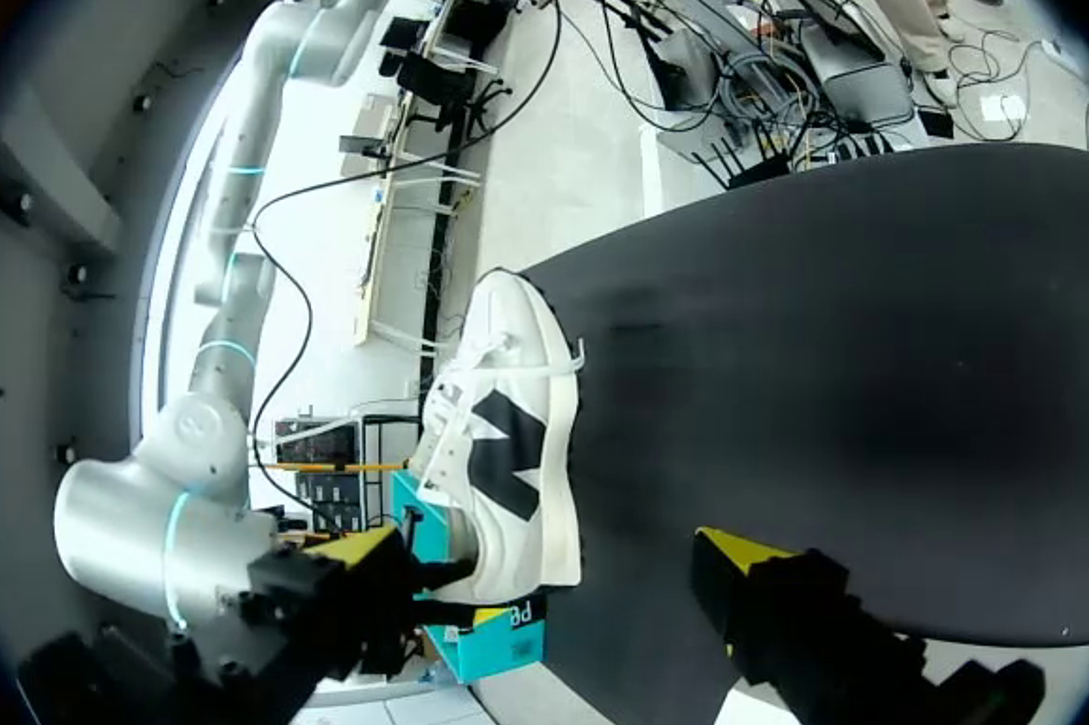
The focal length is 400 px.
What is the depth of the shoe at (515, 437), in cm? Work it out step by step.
Real size: about 11.9 cm
Edges: (423, 437), (570, 438)
Size in pixels = sqrt((570 - 423)^2 + (438 - 437)^2) = 147 px
Depth = focal length * real size / size in pixels = 400 * 11.9 / 147 = 32.4 cm
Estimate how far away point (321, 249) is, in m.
2.804
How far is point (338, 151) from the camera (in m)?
2.776
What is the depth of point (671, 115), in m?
0.864
